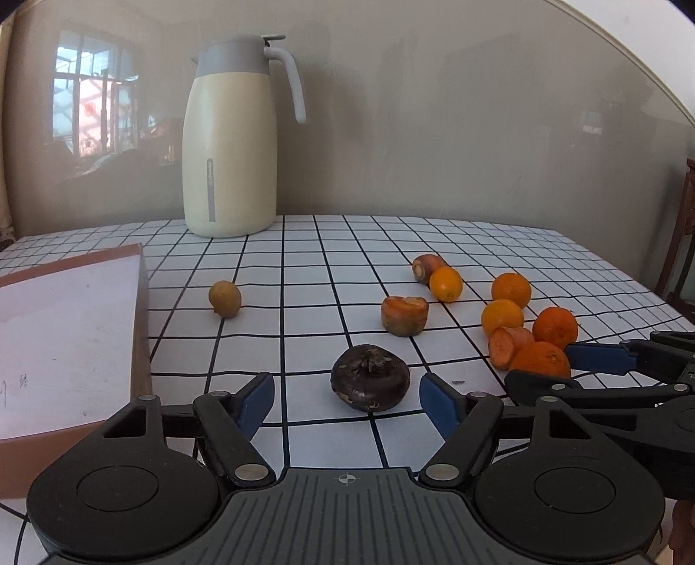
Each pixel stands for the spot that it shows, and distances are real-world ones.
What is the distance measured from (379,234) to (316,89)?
26.6 cm

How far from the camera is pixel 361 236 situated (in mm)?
440

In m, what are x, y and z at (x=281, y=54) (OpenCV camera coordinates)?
(-0.082, -0.310, 0.318)

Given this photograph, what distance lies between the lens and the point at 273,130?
38.2 cm

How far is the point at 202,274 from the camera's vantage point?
311 mm

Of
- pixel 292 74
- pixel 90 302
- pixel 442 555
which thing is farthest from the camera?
pixel 292 74

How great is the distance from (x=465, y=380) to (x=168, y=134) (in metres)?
0.556

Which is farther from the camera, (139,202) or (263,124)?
(139,202)

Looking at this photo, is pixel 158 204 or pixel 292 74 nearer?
pixel 292 74

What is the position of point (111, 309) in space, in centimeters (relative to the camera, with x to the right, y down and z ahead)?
(-20.7, 0.8, 23.2)

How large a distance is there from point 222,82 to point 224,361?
331mm

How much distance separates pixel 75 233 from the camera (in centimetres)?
41.5

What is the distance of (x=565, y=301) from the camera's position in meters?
0.316

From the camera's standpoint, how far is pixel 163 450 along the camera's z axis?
62 mm

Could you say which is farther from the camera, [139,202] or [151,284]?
[139,202]

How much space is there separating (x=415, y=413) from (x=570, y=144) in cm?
72.8

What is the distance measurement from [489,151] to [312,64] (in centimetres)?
36.1

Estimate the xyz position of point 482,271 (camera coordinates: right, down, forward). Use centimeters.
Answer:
(16.3, -3.5, 36.7)

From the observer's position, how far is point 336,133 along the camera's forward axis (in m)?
0.487

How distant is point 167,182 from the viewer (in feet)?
1.554

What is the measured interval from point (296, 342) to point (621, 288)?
48.5cm

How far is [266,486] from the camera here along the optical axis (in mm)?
57

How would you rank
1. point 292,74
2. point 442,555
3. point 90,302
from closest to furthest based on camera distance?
point 442,555, point 90,302, point 292,74
